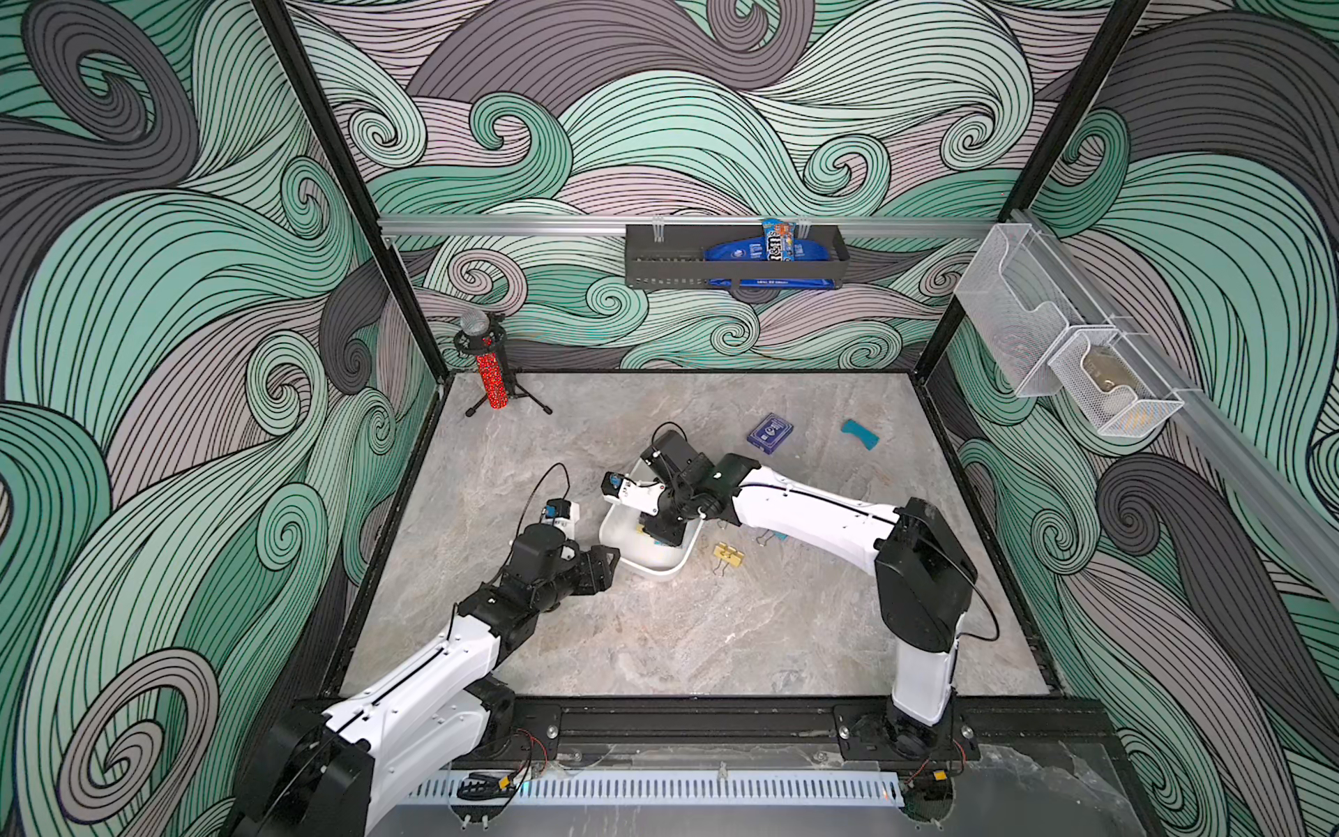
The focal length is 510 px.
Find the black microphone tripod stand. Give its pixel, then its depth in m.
(492, 342), 0.955 m
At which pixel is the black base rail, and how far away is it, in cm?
(848, 734), 74.0 cm
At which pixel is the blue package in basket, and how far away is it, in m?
(780, 243), 0.918 m
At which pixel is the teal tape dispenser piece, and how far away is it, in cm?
(869, 439), 110.0 cm
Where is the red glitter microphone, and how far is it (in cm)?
(494, 387), 104.6 cm
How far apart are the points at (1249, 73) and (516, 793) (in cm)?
127.3
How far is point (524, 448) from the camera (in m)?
1.093
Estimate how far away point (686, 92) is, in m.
0.811
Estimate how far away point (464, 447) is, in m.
1.090
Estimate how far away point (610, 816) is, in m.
0.689
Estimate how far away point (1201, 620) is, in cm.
63.8
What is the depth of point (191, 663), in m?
0.605
